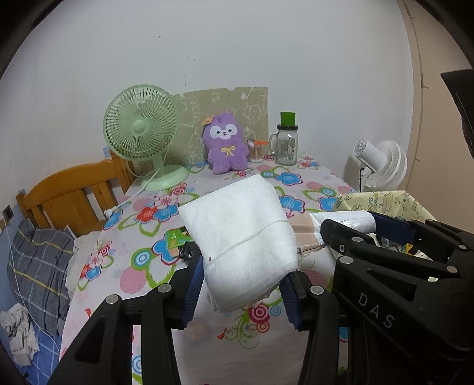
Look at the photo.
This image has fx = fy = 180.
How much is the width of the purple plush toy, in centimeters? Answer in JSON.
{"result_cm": 12.6}
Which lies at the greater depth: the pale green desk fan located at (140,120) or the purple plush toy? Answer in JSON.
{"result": "purple plush toy"}
